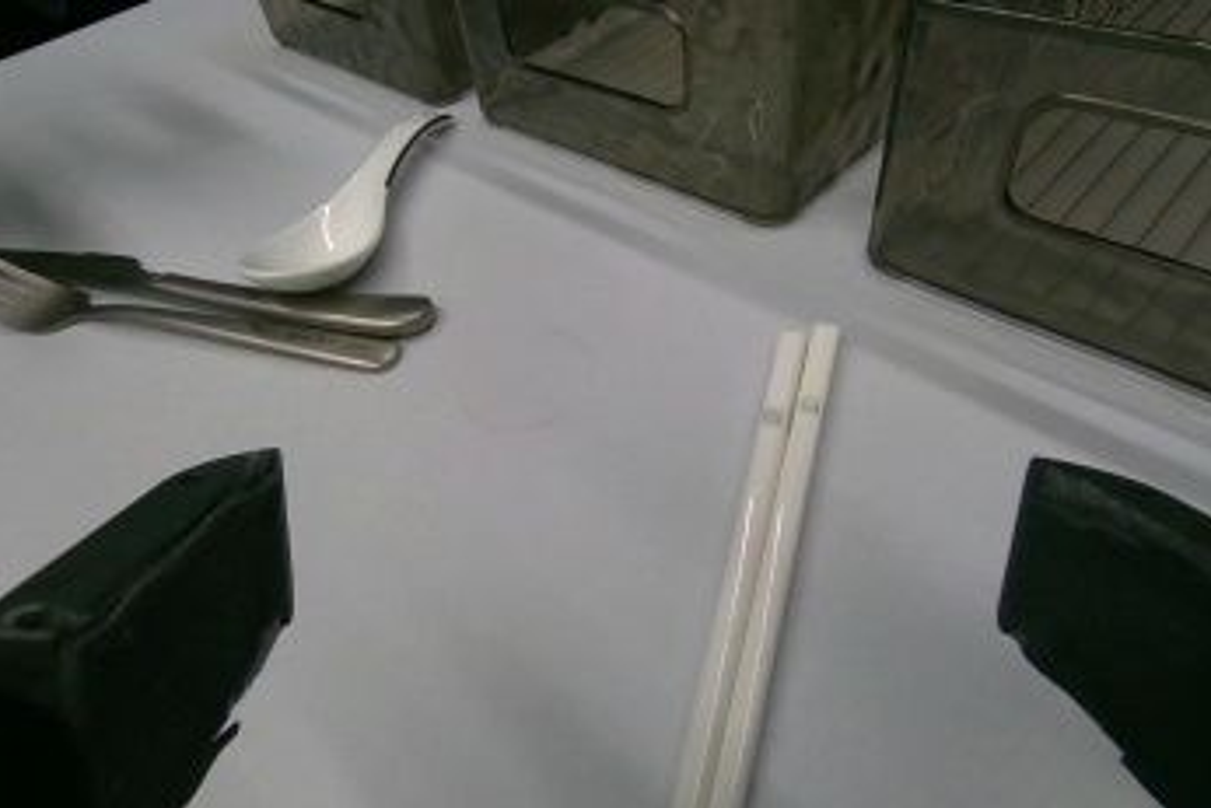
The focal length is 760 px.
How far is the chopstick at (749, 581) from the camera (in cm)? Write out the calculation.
Real size ≈ 1.3 cm
Endpoints: (725, 576), (787, 589)
Apparent size = sqrt((787 - 725)^2 + (589 - 576)^2) = 63 px
Distance = focal length * real size / apparent size = 760 * 1.3 / 63 = 15.7 cm
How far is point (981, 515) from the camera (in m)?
0.165
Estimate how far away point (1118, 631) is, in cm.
7.3
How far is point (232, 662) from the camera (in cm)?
7.6
